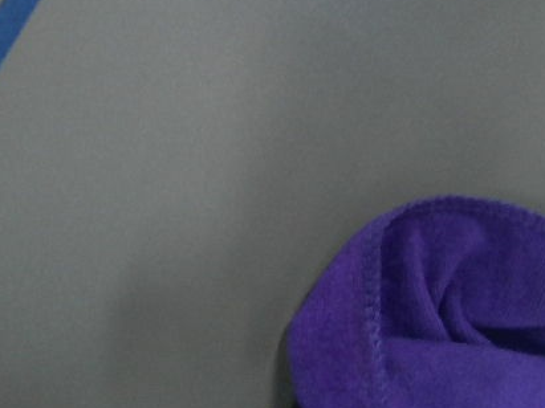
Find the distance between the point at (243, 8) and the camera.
Somewhere near 20.4 cm.
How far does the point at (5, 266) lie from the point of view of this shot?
19.2 cm from the camera.
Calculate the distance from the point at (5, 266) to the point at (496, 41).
I get 18.3 cm.
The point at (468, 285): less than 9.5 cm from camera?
no
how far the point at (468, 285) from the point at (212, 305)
About 8.5 cm, straight-line.
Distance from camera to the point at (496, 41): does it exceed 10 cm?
yes
